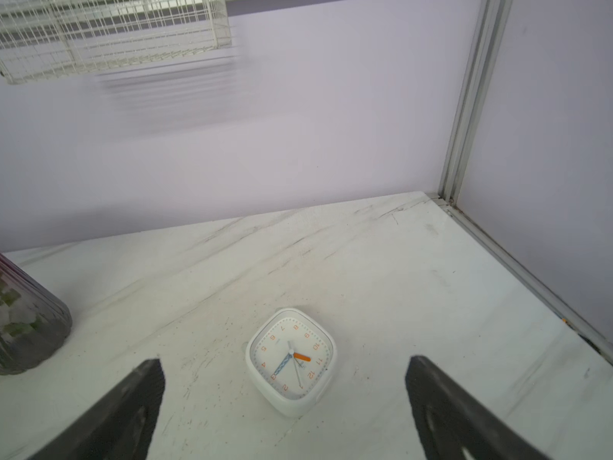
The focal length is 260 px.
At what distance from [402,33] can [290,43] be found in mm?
200

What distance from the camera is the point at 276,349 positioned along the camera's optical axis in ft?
0.993

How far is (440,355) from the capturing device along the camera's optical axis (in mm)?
332

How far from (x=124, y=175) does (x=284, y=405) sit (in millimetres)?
527

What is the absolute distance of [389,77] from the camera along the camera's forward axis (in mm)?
509

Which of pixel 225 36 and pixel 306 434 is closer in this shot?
pixel 306 434

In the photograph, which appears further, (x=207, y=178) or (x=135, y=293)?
(x=207, y=178)

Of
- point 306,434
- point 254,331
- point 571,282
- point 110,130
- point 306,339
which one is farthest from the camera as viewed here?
point 110,130

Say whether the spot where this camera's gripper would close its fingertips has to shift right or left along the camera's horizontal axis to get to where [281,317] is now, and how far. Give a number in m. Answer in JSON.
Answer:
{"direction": "left", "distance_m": 0.024}

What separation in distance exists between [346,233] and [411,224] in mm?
133

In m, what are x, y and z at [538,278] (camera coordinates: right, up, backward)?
(0.371, -0.073, -0.459)

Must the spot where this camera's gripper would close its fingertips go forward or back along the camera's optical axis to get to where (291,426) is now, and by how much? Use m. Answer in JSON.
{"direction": "forward", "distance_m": 0.179}

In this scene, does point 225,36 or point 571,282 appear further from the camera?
point 571,282

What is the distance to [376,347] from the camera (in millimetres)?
342

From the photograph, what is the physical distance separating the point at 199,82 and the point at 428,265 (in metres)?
0.504

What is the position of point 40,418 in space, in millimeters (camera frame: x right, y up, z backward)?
(-315, -208, -277)

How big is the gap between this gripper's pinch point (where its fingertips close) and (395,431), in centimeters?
24.6

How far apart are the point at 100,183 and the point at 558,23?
0.827 metres

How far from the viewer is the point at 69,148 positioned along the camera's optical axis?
0.471 m

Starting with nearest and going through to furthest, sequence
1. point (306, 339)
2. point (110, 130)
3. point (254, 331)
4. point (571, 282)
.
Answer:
point (306, 339) < point (254, 331) < point (571, 282) < point (110, 130)

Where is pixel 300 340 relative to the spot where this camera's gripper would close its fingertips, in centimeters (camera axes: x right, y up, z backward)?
(0.1, -7.4, -21.5)

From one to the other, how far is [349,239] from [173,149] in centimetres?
39.7

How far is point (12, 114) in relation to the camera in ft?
1.393

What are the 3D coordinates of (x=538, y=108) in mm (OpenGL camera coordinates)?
(353, 175, -430)

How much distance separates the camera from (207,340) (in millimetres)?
351

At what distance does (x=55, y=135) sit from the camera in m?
0.455

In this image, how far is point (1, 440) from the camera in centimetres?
26.0
